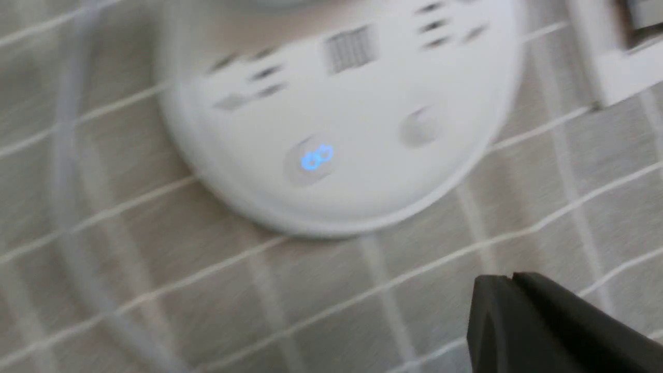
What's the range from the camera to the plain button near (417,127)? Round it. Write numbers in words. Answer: Eighteen centimetres.
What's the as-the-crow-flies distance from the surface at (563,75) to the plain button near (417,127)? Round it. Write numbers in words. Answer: Eight centimetres.
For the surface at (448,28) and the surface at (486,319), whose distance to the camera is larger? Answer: The surface at (448,28).
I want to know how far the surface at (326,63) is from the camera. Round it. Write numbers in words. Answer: Eighteen centimetres.
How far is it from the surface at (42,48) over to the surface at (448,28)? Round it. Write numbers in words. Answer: Sixteen centimetres.
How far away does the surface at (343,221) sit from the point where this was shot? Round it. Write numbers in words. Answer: Nineteen centimetres.
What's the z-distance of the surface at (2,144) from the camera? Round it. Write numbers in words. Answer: Nineteen centimetres.
